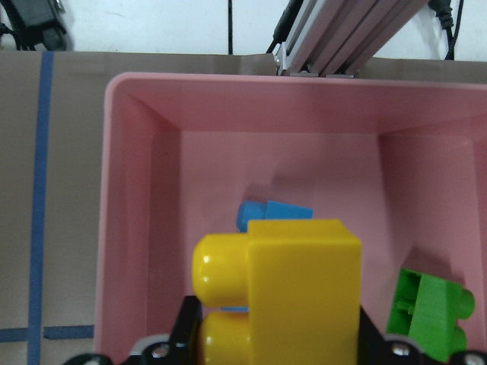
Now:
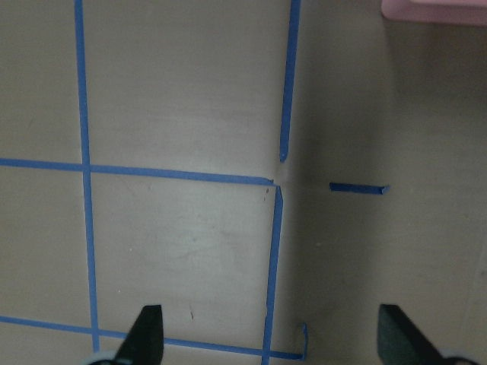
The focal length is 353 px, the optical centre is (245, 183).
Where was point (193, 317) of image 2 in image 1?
out of view
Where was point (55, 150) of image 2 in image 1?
out of view
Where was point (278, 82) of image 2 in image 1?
out of view
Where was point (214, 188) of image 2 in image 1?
out of view
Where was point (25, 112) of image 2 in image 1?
out of view
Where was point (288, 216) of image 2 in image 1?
out of view
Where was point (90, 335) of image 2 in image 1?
out of view
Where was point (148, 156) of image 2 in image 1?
out of view
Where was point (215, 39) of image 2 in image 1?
out of view
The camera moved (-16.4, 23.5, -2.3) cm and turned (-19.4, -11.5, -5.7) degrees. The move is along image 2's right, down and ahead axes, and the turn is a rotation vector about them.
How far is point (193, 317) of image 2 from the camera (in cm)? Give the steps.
Match in image 1: out of view, so can't triangulate
Estimated depth ≈ 47.3 cm
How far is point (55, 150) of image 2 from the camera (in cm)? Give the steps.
Match in image 1: out of view, so can't triangulate
Estimated depth ≈ 43.7 cm
